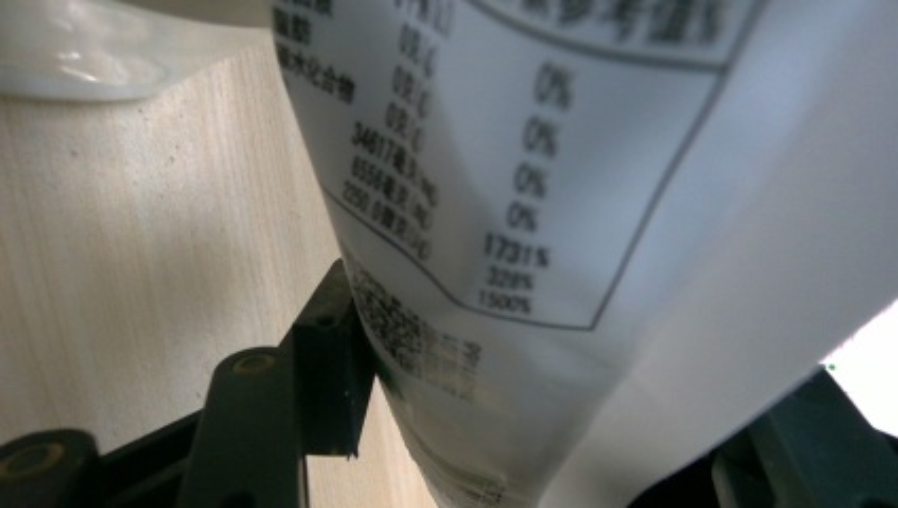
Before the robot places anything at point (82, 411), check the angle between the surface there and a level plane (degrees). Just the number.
0
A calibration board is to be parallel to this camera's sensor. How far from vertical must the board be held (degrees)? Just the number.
35
